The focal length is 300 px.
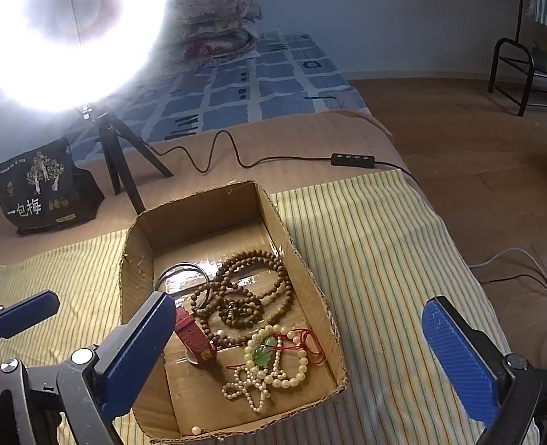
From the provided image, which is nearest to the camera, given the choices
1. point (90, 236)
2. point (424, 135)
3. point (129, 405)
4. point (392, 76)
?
point (129, 405)

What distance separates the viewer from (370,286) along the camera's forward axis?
306 mm

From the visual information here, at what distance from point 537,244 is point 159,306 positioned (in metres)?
0.97

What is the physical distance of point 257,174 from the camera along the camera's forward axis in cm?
48.1

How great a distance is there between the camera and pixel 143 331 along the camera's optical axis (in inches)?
3.50

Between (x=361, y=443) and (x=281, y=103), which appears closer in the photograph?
(x=361, y=443)

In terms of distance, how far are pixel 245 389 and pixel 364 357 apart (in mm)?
114

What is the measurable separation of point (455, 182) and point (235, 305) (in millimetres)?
889

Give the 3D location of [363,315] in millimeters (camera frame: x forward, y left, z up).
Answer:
(285, -89, -95)

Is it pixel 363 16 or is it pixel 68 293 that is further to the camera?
pixel 363 16

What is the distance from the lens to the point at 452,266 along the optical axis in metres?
0.31

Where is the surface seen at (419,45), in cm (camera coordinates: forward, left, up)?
(140.8, -85.9, 105.4)

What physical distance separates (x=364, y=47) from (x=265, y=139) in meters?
1.34

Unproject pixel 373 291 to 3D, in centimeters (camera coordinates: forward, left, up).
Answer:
(30.2, -10.5, -7.5)

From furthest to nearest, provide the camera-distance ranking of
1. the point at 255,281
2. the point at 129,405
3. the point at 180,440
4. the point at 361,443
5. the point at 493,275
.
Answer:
the point at 493,275 > the point at 255,281 > the point at 361,443 > the point at 180,440 > the point at 129,405

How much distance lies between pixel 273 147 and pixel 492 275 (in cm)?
62.7

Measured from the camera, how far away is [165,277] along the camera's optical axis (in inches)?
13.60

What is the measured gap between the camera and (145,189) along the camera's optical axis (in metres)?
0.51

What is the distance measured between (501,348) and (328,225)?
0.26 m

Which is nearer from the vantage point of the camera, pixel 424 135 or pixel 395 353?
pixel 395 353

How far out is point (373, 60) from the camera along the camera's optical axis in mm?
1504

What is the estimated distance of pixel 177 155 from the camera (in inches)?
22.42

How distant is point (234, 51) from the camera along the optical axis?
1025 mm
